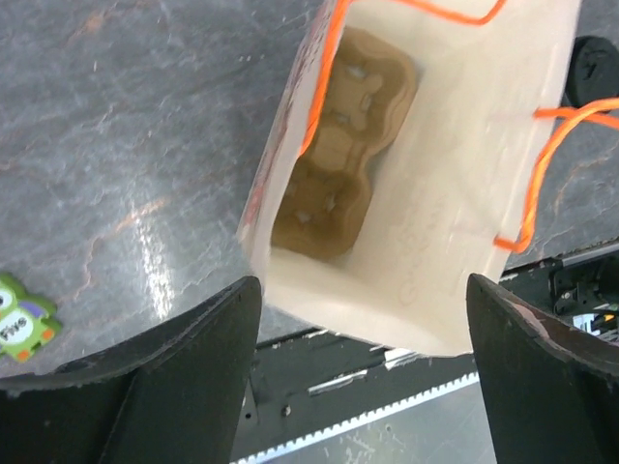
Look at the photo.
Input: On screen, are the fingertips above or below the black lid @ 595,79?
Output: below
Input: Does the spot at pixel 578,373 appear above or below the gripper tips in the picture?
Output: below
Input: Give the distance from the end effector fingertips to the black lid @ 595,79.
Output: approximately 42.4 centimetres
